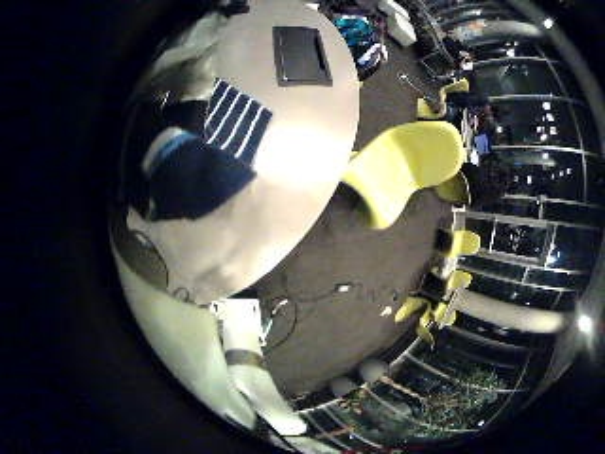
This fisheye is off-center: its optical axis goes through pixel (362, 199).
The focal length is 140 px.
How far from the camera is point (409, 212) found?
1.819m

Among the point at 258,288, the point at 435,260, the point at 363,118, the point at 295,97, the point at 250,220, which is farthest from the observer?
the point at 435,260

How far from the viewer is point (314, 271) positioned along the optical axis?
106.0 centimetres

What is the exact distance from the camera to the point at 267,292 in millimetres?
813

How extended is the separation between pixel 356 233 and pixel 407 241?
0.898 m

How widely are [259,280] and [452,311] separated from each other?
3.306 m

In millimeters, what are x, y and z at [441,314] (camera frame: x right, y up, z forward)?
(1569, -2298, 2093)

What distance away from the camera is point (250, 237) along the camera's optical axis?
208 millimetres

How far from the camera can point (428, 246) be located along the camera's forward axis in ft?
7.478

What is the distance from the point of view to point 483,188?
903 millimetres

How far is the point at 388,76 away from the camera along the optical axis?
1440 millimetres

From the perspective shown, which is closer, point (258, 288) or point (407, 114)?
point (258, 288)

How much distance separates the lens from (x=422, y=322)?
1.687m

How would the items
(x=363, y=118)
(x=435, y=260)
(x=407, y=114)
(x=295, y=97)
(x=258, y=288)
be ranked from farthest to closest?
(x=435, y=260), (x=407, y=114), (x=363, y=118), (x=258, y=288), (x=295, y=97)

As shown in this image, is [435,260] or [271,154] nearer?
[271,154]

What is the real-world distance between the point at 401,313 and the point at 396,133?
101.72 inches

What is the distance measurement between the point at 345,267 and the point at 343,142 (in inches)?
47.42

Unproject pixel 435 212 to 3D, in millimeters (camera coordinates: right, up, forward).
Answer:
(1300, -230, 2361)

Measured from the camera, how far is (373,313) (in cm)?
154.4

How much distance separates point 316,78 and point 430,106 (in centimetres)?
220.5

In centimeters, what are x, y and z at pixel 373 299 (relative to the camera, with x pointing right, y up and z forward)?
(12.8, -122.5, 151.7)

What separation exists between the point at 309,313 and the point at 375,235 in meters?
0.997

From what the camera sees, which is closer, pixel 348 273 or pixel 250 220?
pixel 250 220
